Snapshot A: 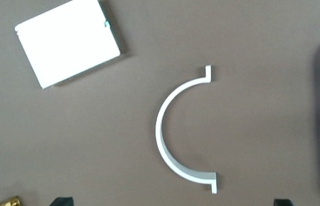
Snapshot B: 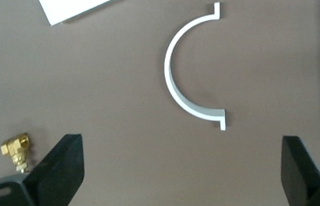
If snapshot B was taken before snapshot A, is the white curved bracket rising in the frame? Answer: no
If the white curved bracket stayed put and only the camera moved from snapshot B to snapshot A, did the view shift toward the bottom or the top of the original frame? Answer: the top
